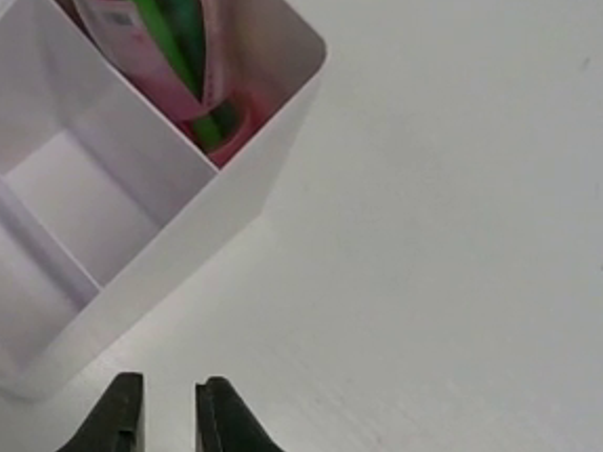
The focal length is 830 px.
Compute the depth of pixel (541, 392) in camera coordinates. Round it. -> 15 inches
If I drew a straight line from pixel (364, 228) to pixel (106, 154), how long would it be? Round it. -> 5 inches
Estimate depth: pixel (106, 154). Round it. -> 14 inches
